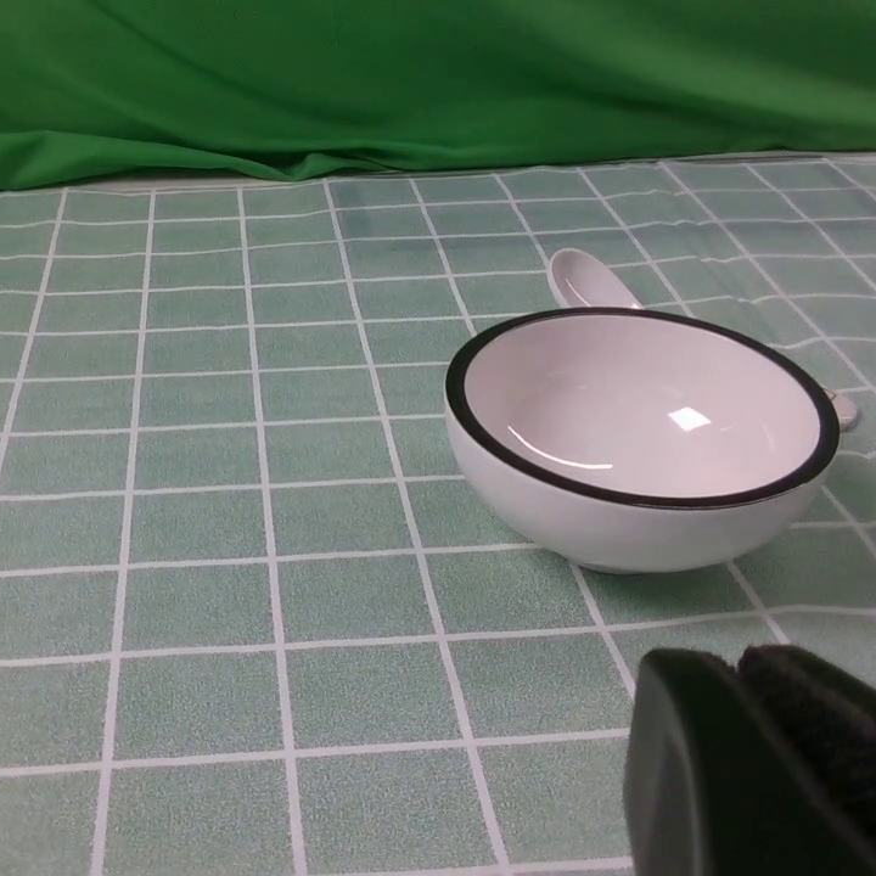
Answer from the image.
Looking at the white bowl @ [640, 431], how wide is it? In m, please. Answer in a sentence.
The width across the white bowl @ [640, 431] works out to 0.11 meters.
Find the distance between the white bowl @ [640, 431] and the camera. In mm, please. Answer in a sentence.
Measured from the camera, the white bowl @ [640, 431] is 363 millimeters away.
